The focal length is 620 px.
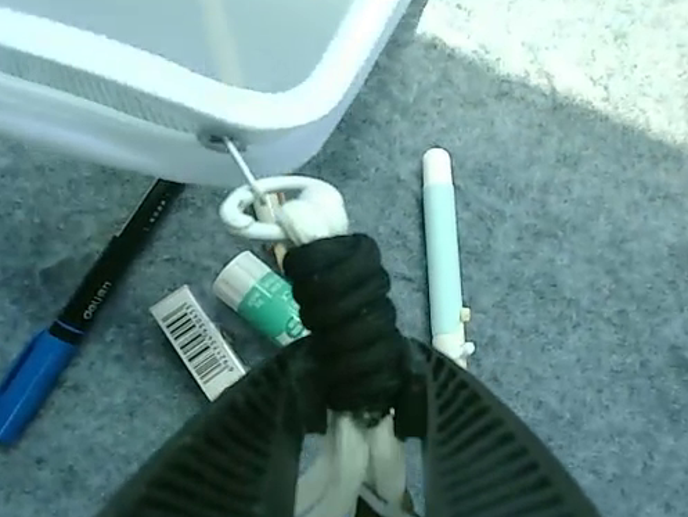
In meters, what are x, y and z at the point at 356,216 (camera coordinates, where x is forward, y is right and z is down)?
(0.244, 0.005, -0.016)

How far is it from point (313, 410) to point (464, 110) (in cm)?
17.0

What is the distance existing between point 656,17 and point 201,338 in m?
0.227

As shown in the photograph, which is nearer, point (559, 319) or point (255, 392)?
point (255, 392)

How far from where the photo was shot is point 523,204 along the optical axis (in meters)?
0.243

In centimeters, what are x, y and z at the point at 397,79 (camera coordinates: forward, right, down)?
(25.3, 2.2, -7.3)

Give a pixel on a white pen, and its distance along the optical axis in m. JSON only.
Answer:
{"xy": [440, 251], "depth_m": 0.233}

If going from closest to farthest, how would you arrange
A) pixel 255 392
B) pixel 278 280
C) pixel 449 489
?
pixel 449 489
pixel 255 392
pixel 278 280

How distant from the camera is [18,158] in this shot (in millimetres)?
253

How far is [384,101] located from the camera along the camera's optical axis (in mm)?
252

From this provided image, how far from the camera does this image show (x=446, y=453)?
0.095 m

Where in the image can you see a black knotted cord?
(346, 315)

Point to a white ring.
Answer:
(270,203)

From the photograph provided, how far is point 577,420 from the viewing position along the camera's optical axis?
0.229 metres

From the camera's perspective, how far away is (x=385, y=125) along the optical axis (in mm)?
250

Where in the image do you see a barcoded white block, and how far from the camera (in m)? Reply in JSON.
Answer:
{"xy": [198, 341], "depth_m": 0.224}

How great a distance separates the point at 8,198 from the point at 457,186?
173 millimetres

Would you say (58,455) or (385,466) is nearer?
(385,466)

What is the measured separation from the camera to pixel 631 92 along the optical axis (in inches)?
9.82

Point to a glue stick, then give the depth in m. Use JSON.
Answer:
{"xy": [262, 298], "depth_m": 0.222}

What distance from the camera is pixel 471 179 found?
24.5 centimetres

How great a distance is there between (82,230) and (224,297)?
0.065 metres
